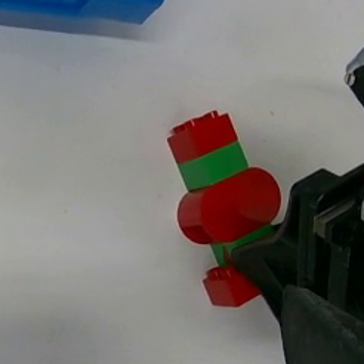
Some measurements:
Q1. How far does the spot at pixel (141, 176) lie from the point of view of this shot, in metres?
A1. 0.379

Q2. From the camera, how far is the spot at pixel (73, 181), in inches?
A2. 14.0

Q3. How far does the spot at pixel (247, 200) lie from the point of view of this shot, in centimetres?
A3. 37.4

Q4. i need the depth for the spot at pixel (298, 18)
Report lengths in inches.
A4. 18.1

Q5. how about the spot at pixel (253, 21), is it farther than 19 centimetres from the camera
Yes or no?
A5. Yes.

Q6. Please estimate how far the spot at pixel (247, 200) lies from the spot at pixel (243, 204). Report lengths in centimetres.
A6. 0.4

